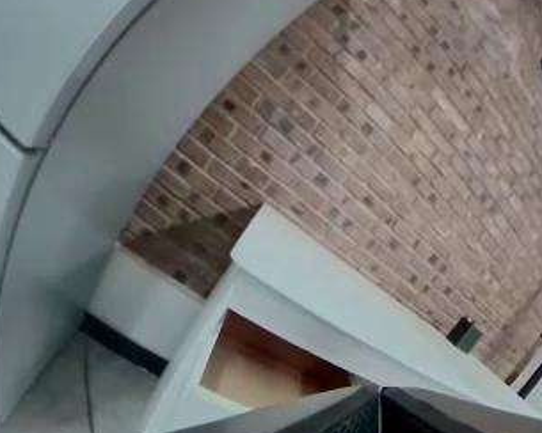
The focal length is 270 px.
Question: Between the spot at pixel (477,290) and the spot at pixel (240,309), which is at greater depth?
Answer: The spot at pixel (477,290)

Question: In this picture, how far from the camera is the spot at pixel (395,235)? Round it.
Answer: 36 inches

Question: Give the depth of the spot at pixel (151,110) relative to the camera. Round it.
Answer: 21 inches

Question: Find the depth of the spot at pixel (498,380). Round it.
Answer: 27 inches

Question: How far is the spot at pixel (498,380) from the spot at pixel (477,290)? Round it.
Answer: 17 inches

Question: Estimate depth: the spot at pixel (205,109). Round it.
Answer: 33 inches

